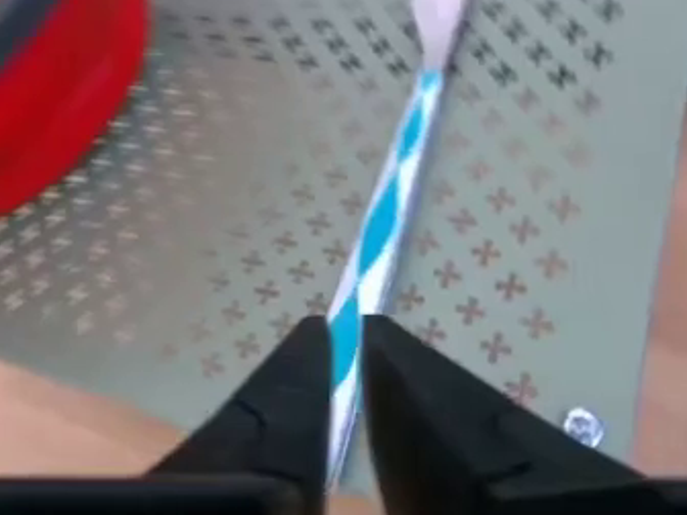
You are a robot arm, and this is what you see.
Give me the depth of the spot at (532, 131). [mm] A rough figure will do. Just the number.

185

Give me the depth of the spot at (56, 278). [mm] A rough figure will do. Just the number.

210

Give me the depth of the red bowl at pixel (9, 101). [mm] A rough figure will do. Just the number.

168

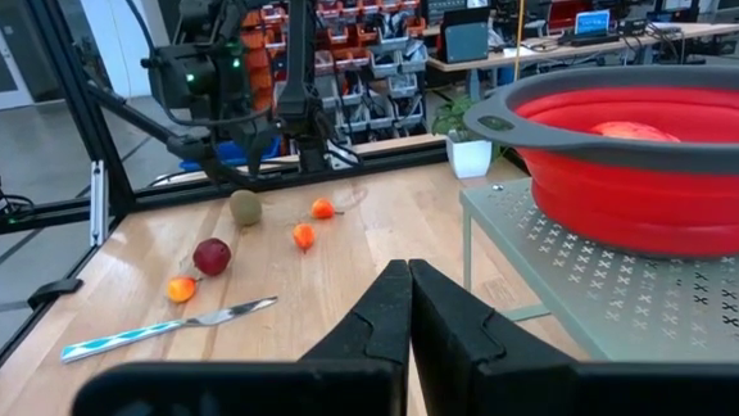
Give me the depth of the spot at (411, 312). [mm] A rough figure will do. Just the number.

80

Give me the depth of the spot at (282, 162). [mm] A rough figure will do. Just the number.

860

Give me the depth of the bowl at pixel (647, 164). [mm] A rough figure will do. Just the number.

194

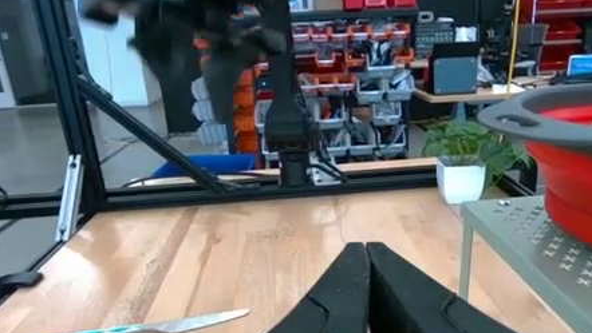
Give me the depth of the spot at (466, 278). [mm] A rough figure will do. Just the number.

345

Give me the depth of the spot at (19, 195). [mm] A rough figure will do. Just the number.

842

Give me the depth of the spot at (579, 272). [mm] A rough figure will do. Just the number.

221

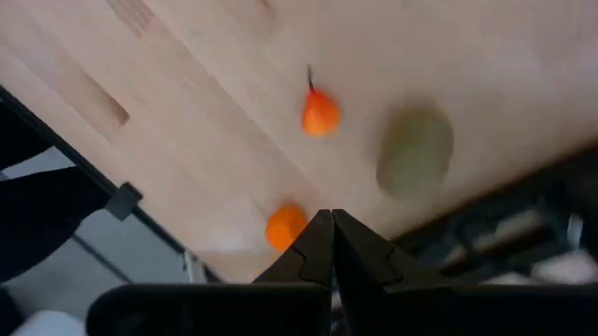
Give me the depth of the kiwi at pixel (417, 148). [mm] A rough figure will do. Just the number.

207

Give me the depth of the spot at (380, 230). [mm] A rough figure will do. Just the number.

289

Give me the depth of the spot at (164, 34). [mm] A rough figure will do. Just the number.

249

